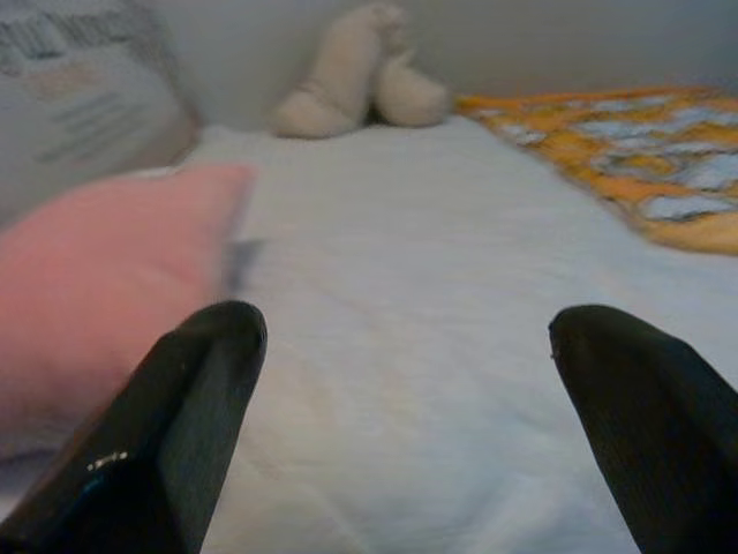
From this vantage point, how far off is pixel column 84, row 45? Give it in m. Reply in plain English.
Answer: Pixel column 84, row 45 is at a depth of 0.863 metres.
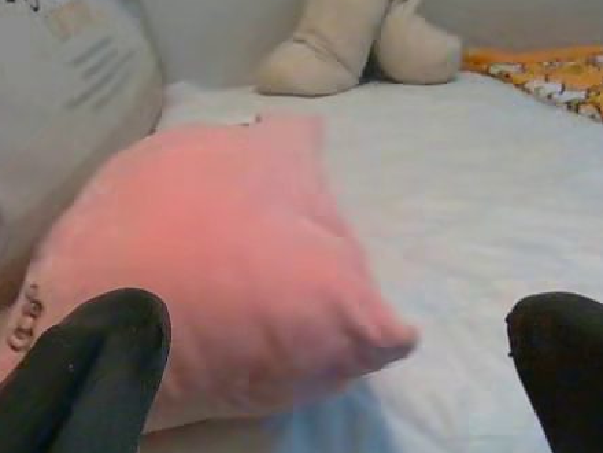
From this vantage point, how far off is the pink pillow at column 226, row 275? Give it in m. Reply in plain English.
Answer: The pink pillow at column 226, row 275 is at a depth of 0.320 metres.
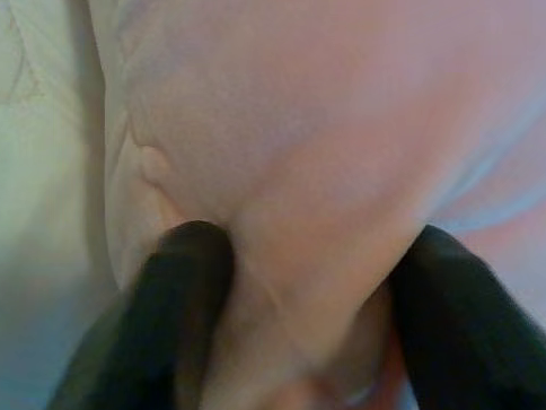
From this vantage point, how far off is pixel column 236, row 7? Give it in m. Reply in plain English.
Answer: Pixel column 236, row 7 is at a depth of 0.097 metres.
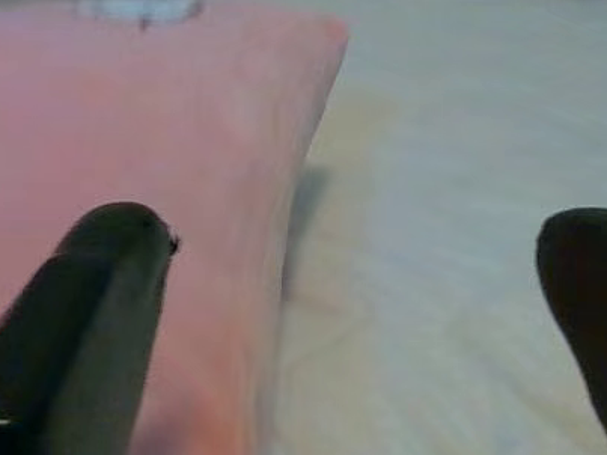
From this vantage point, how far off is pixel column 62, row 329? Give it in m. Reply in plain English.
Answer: Pixel column 62, row 329 is at a depth of 0.067 metres.
